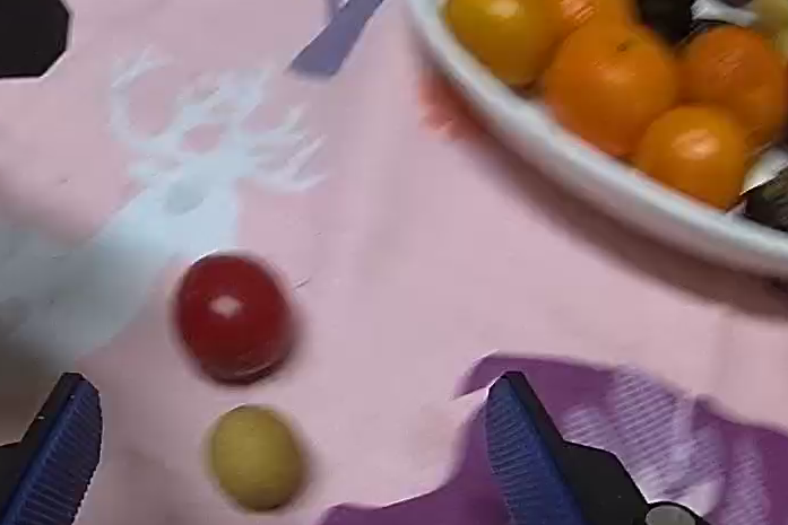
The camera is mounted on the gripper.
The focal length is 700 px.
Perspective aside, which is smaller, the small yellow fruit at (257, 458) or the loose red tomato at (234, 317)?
small yellow fruit

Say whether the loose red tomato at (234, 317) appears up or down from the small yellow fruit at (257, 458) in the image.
up

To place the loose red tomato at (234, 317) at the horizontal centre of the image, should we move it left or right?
right

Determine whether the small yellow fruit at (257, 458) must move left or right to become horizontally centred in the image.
right

